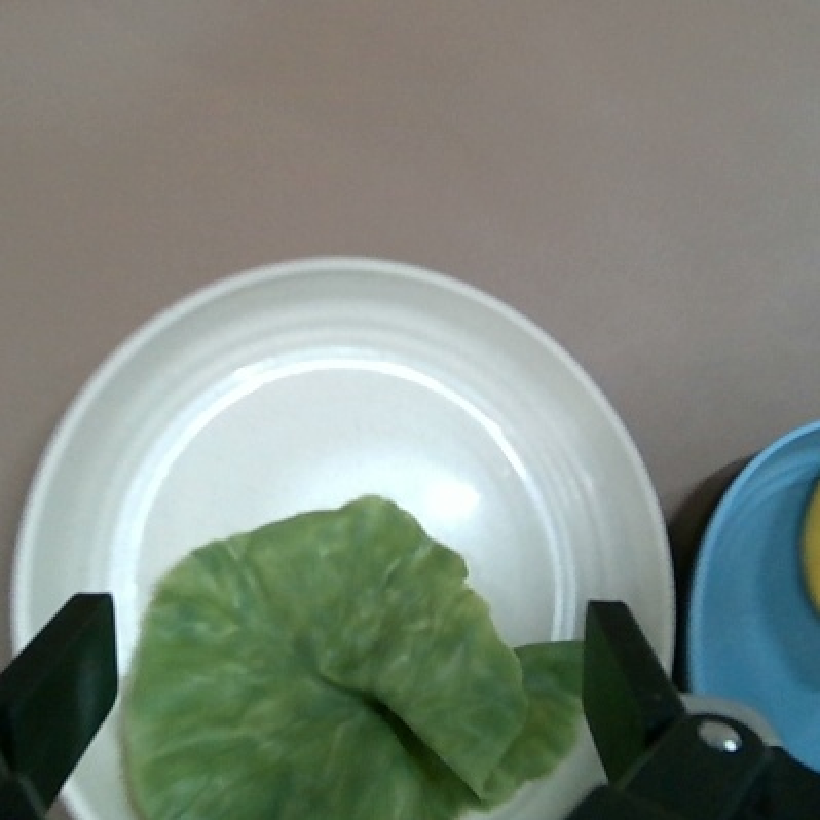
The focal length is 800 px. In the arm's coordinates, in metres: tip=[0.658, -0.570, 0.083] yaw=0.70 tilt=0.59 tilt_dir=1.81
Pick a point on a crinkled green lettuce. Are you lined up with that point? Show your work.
Crinkled green lettuce: pixel (323, 677)
Going straight down, the gripper lands at: (295, 657)
Error right in the picture ~ 0.008 m
Error up in the picture ~ -0.005 m
Picture right, in the arm's axes = (cos(yaw), sin(yaw)) = (cos(0.70), sin(0.70)) = (0.765, 0.644)
Picture up, in the arm's axes = (-sin(yaw), cos(yaw)) = (-0.644, 0.765)
Move = error right * picture right + error up * picture up = 0.008 * (0.765, 0.644) + (-0.005) * (-0.644, 0.765) = (0.009, 0.001) m
Target = tip + move = (0.658, -0.570) + (0.009, 0.001) = (0.667, -0.569) m
Distance to move = sqrt(0.009**2 + 0.001**2) = 0.009 m
Lined up (within 0.02 m)? 0.009 < 0.02, so yes
